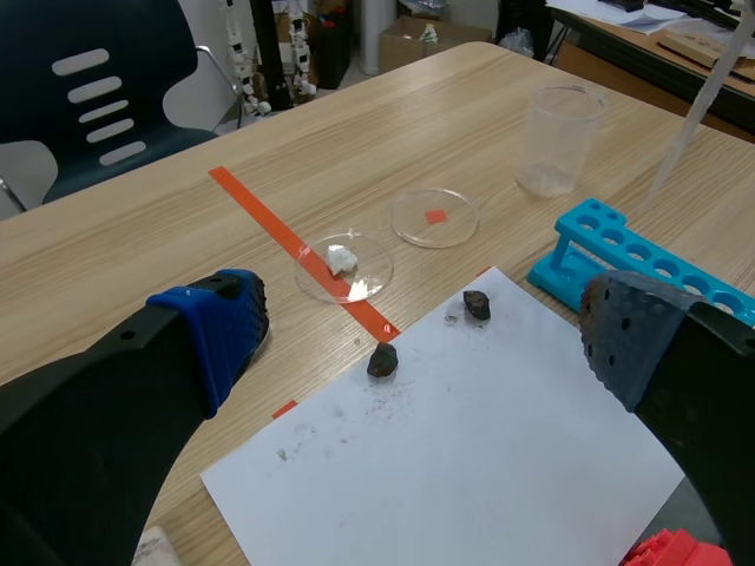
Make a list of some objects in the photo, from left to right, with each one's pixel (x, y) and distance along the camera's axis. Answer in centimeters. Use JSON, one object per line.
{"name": "dark green chair", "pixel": [89, 81], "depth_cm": 93.3}
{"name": "white rock", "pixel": [340, 260], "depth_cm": 43.3}
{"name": "clear petri dish", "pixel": [374, 271], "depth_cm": 43.3}
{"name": "black rock", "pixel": [383, 361], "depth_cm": 35.3}
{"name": "cardboard box", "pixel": [400, 46], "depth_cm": 220.7}
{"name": "clear petri dish", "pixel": [434, 218], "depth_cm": 48.5}
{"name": "black rock", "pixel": [476, 303], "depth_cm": 38.6}
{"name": "white paper sheet", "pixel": [497, 442], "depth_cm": 32.4}
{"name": "clear plastic cup", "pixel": [563, 120], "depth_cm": 44.0}
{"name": "blue test tube rack", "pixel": [593, 235], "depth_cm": 35.6}
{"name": "cardboard box", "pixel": [702, 50], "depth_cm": 82.9}

